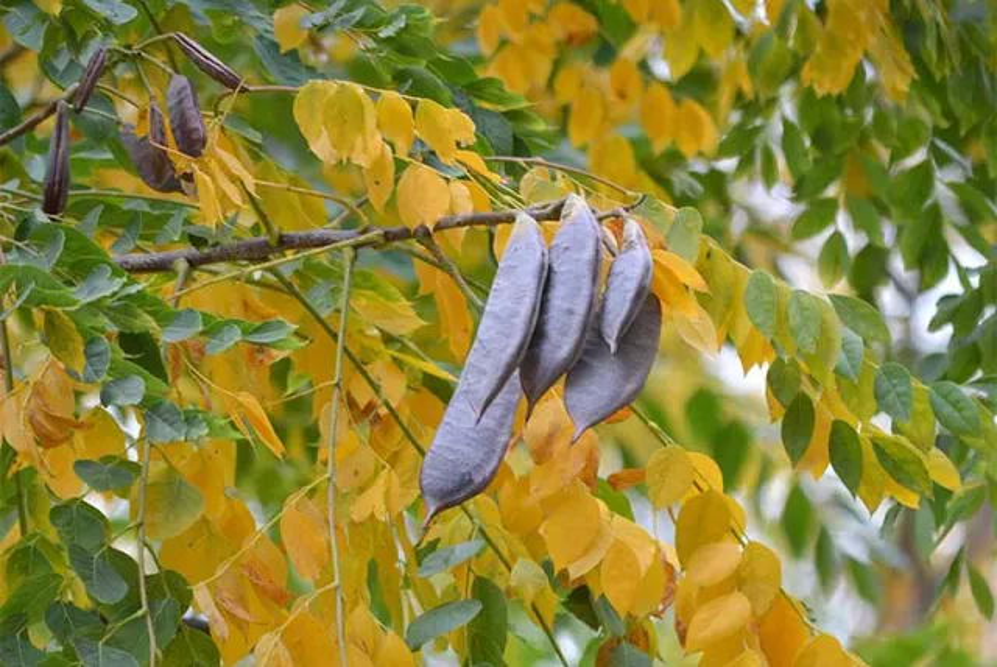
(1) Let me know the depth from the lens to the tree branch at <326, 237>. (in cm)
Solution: The distance between the lens and the tree branch at <326, 237> is 174 cm.
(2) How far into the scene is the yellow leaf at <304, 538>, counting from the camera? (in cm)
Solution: The yellow leaf at <304, 538> lies at roughly 158 cm from the camera.
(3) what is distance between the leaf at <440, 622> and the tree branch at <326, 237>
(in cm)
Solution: From the leaf at <440, 622> to the tree branch at <326, 237> it is 30 cm.
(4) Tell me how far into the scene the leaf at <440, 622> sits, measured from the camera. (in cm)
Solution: In this image, the depth of the leaf at <440, 622> is roughly 159 cm.
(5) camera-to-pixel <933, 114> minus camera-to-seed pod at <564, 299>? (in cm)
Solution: The depth gap between the seed pod at <564, 299> and the farther pixel <933, 114> is 91 cm.
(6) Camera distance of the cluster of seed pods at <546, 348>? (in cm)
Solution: The cluster of seed pods at <546, 348> is at a depth of 138 cm.
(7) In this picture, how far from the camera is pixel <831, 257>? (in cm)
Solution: Looking through the camera, pixel <831, 257> is about 235 cm away.
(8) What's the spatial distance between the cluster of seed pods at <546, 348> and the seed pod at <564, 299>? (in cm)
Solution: Taking depth into account, the cluster of seed pods at <546, 348> and the seed pod at <564, 299> are 3 cm apart.
